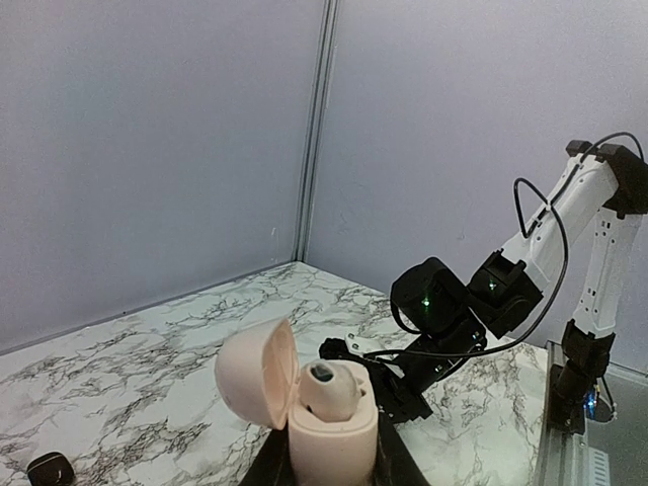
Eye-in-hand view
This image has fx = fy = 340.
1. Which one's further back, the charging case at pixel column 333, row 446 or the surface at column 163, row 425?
surface at column 163, row 425
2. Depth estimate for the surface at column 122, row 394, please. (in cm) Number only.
38.1
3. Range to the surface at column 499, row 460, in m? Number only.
0.348
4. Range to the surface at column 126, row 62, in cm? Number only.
46.1
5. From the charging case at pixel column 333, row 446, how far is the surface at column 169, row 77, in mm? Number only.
676
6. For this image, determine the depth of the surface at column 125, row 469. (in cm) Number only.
27.4
